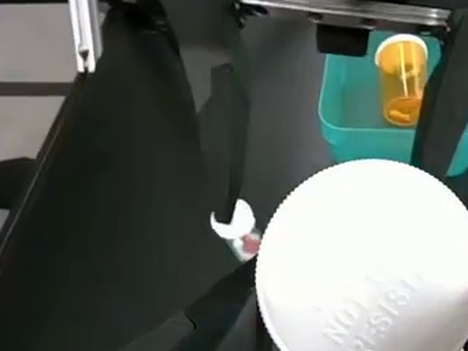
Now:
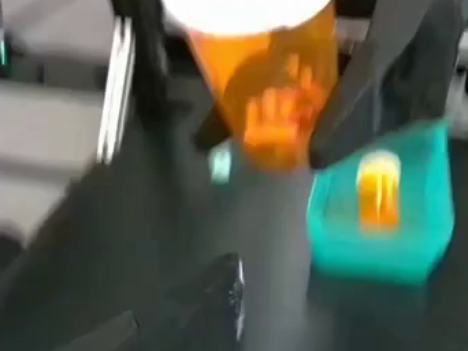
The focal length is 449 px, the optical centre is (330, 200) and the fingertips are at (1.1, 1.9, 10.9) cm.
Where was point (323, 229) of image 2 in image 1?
[341, 129]
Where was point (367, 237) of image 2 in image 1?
[394, 133]
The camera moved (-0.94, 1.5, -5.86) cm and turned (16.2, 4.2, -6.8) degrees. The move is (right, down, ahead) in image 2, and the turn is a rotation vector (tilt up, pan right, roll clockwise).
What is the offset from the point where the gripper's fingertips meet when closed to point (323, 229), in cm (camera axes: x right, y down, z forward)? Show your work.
In image 1: (341, 129)
Lens distortion: small
Without the rotation = (341, 129) rotated by (-16.2, -4.2, 6.8) degrees = (309, 256)
Disparity in y = 256 - 229 = 27 px
Pixels from centre = 256 - 200 = 56 px
Depth = (focal length × move down - pixels from centre × move ahead) / disparity = (449 × 1.5 - 56 × (-5.86)) / 27 = (673.5 - (-328.16)) / 27 = 1001.66 / 27 = 37.1 cm
Right of the camera = (x - centre x) × depth / focal length = (323 - 330) × 37.1 / 449 = -0.6 cm
Down from the camera = (y - centre y) × depth / focal length = (229 - 200) × 37.1 / 449 = 2.4 cm
Offset = (right, down, depth) - fingertips = (-0.6, 2.4, 37.1) - (1.1, 1.9, 10.9) = (-1.7, 0.5, 26.2) cm
Would the fingertips close on that exact spot? no
